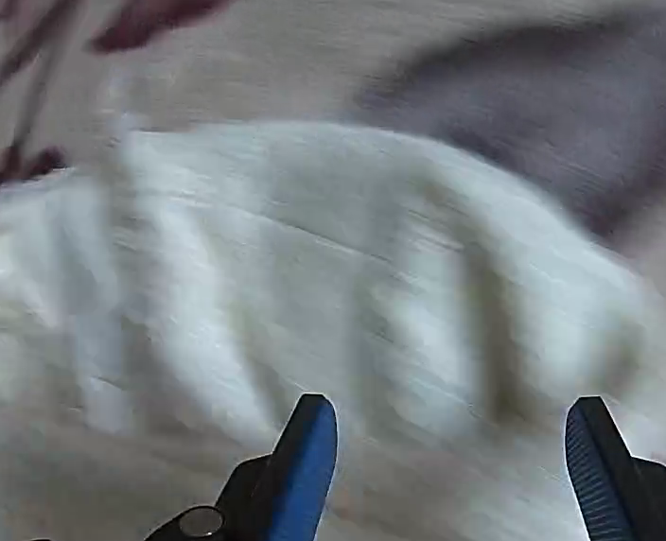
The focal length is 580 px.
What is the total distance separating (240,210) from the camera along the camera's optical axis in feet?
0.728

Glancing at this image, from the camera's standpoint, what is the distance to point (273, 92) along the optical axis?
0.219m

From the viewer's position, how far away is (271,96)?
21.9cm

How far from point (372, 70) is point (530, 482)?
14.9cm

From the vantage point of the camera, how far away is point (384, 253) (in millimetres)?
187

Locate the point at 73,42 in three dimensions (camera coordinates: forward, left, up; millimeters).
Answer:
(297, 155, 128)

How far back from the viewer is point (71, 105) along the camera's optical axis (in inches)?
11.50

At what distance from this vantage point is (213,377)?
8.88 inches

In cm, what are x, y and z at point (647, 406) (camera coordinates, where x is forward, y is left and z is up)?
(14.8, -8.9, -4.0)

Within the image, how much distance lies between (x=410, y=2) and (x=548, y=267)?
10.7 cm

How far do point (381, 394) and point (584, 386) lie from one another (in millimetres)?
65

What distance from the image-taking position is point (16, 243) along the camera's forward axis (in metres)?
0.264

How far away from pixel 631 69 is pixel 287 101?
0.406ft

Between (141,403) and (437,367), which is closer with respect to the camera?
(437,367)

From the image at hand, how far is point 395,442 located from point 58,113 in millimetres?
255

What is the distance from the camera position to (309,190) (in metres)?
0.207

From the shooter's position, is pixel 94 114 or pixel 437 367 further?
pixel 94 114

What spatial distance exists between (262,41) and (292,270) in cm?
9.5

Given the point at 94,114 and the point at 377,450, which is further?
the point at 94,114

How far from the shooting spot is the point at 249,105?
22.4 centimetres

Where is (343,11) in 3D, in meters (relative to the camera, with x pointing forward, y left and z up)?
(0.208, -0.001, 0.098)
